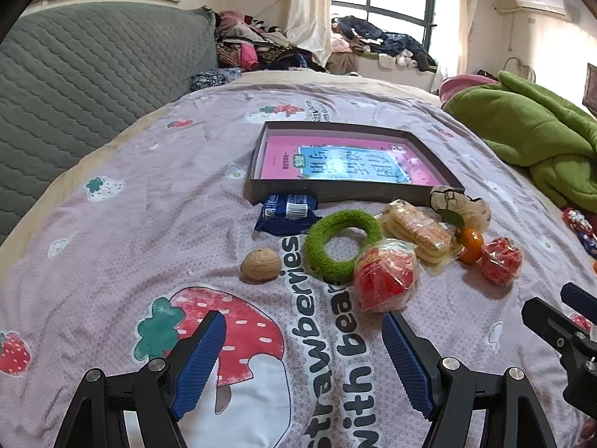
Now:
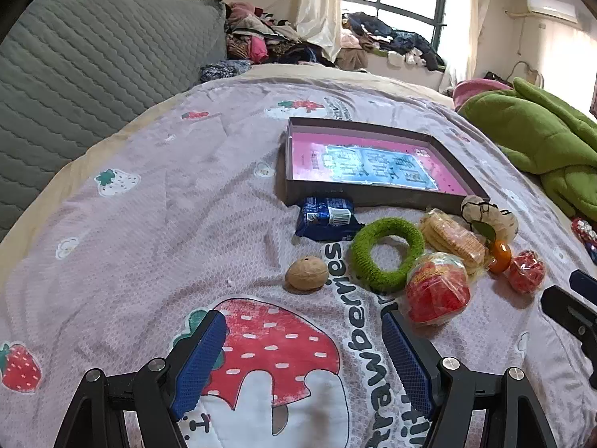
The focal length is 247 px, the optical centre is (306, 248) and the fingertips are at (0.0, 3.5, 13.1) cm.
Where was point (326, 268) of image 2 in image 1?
[280, 259]
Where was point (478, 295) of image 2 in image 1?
[443, 284]
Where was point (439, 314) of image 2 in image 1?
[381, 300]
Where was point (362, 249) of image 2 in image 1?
[314, 240]
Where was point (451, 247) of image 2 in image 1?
[413, 236]
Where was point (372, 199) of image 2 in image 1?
[337, 194]
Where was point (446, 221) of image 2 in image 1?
[409, 211]
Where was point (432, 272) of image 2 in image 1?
[374, 257]
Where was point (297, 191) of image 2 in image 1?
[263, 189]
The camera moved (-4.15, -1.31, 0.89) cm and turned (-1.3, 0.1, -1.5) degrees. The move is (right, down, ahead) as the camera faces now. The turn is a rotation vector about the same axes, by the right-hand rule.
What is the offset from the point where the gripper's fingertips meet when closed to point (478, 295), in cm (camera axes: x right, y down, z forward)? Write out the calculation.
Match in image 1: (443, 284)
Lens distortion: too large to triangulate
Depth by eye ≈ 19.5 cm
Right of the camera ≈ 16.8 cm
Down from the camera ≈ 4.6 cm
Offset = (right, down, depth) - fingertips = (16.8, 4.6, 19.5) - (0.0, 3.5, 13.1) = (16.8, 1.1, 6.4) cm
Between the fingers? no
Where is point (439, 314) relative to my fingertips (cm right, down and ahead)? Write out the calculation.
Match in image 1: (381, 300)
Lens distortion: too large to triangulate
Depth by eye ≈ 14.6 cm
Right of the camera ≈ 9.0 cm
Down from the camera ≈ 4.5 cm
Offset = (right, down, depth) - fingertips = (9.0, 4.5, 14.6) - (0.0, 3.5, 13.1) = (9.0, 1.0, 1.5) cm
Between the fingers? no
